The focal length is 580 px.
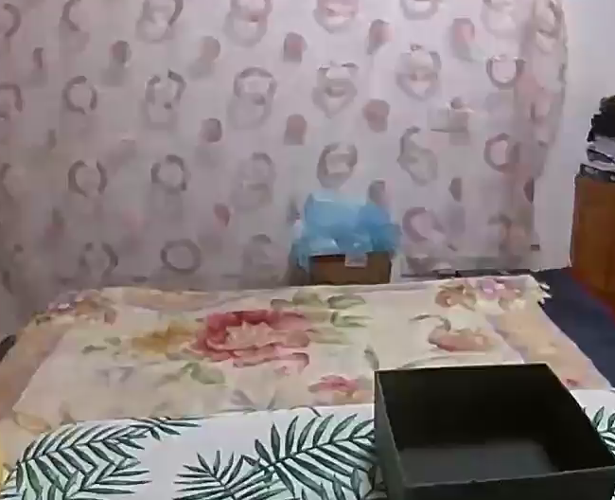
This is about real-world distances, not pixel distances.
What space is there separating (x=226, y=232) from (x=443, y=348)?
121.5 cm

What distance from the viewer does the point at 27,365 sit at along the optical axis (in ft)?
3.66

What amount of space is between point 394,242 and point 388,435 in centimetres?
188.9

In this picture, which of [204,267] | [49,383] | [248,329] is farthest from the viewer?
[204,267]

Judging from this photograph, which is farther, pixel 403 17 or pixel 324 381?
pixel 403 17

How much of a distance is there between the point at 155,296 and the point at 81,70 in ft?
3.54

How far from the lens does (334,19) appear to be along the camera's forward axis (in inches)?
82.00

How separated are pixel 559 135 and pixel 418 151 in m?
0.60

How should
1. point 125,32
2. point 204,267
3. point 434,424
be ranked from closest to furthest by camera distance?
point 434,424, point 125,32, point 204,267

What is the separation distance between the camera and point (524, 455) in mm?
372

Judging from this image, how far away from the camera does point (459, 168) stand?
7.316ft

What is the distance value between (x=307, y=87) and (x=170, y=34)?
21.56 inches

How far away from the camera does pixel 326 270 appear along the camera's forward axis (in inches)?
80.76

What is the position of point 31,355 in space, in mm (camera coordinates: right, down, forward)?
(-608, 201, 1165)

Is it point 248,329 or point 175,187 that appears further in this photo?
point 175,187

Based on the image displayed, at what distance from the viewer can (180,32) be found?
203.8cm

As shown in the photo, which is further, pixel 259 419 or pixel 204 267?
pixel 204 267

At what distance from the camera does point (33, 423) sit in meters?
0.87

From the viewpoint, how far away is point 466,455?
377mm

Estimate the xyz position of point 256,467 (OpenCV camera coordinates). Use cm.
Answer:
(-3.6, 14.8, 38.1)

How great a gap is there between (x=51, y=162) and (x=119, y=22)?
0.58 metres

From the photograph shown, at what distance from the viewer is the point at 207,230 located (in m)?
2.22

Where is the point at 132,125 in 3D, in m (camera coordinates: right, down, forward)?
(-0.647, -0.490, 2.099)
